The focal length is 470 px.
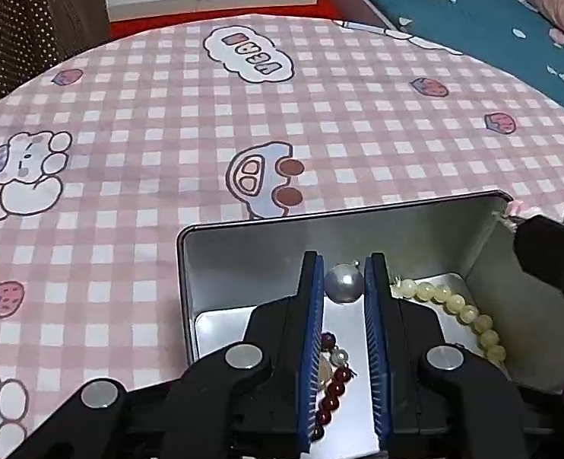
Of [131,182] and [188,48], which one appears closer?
[131,182]

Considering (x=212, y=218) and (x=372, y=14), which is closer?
(x=212, y=218)

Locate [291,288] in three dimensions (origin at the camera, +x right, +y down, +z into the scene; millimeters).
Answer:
(4, 28, 219)

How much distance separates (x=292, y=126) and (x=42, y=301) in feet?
0.649

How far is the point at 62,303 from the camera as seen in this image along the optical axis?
218 millimetres

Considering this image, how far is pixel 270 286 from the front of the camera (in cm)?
21.3

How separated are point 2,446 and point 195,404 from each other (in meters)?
0.164

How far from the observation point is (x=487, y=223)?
0.675 ft

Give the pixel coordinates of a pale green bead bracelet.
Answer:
(457, 307)

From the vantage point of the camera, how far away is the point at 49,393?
0.618 ft

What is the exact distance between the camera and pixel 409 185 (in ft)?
0.941

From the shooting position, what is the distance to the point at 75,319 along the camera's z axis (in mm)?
214

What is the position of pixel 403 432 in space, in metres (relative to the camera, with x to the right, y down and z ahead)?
(0.018, 0.034, 0.070)

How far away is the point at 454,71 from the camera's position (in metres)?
0.379

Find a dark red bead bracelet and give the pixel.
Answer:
(331, 393)

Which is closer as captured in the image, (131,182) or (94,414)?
(94,414)

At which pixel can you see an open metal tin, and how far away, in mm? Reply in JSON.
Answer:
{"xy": [259, 249], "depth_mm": 187}

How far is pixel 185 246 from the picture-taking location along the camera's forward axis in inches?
6.84

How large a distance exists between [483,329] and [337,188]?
12.1 cm

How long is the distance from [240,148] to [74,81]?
156mm
